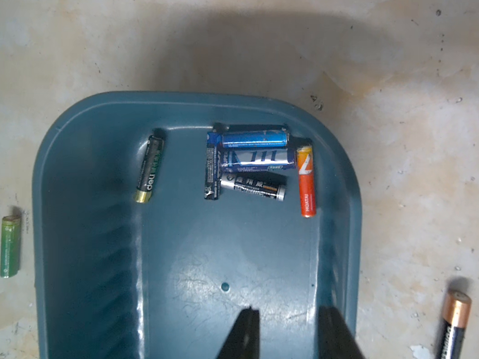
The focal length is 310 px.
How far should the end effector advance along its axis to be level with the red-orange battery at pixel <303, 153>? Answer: 4.3 inches
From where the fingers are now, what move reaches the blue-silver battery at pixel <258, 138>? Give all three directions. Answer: left 0.6 inches; up 0.4 inches; forward 4.5 inches
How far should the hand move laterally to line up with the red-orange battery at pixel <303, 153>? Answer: right 0.5 inches
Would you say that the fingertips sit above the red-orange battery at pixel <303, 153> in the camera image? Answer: no
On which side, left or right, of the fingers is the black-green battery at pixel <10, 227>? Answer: left
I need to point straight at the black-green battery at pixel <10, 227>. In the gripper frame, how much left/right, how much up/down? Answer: left 7.9 inches; down 2.3 inches
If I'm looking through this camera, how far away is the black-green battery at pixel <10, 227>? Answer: 8.9 inches
